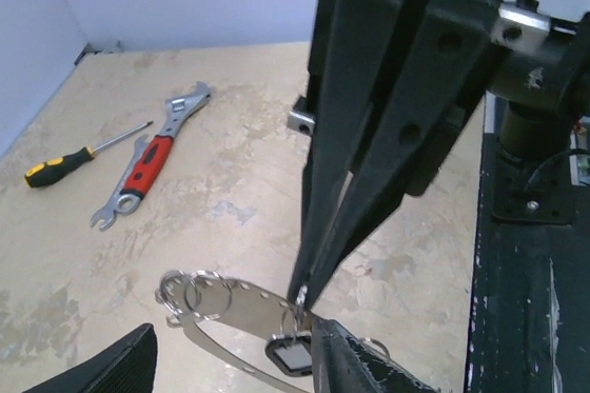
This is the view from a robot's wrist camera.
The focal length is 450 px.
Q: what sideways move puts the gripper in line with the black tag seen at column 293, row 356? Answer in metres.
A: 0.021 right
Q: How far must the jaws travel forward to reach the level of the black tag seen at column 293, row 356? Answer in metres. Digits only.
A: 0.023
